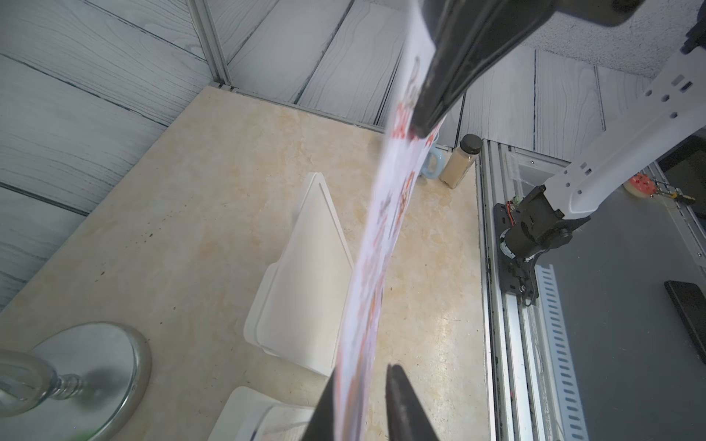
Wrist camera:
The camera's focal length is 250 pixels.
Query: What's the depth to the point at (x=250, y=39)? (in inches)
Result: 23.0 in
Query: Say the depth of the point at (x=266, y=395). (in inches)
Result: 13.0 in
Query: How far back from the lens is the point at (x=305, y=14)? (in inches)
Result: 20.7 in
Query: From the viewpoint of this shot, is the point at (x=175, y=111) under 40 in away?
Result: Yes
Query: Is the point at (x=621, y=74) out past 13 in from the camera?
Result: Yes
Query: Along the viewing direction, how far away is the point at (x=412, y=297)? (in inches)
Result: 16.8 in
